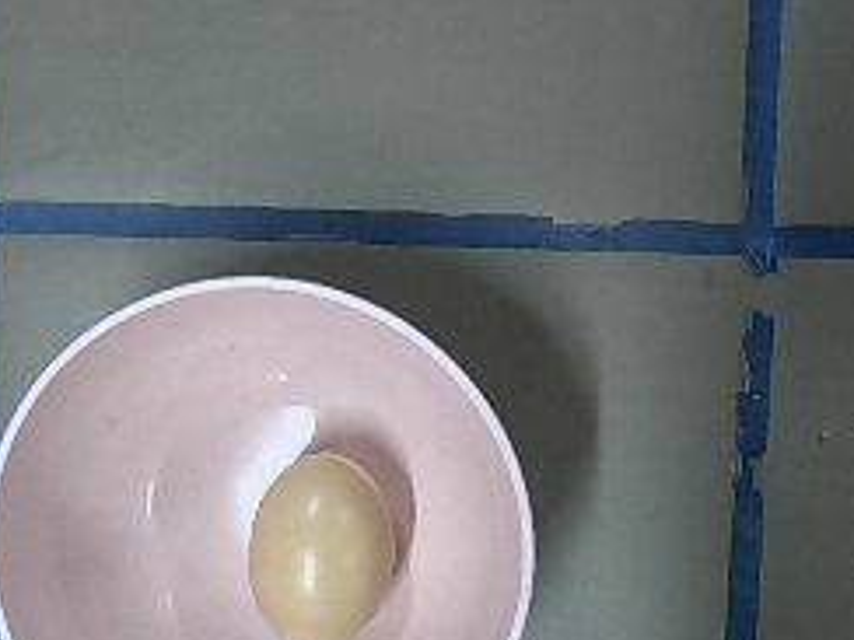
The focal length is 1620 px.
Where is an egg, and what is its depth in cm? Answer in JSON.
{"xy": [320, 543], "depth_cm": 47.1}
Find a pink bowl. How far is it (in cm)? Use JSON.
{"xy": [148, 438], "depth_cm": 49.3}
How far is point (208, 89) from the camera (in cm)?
48.7
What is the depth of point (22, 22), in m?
0.48
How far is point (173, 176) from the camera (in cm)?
49.2
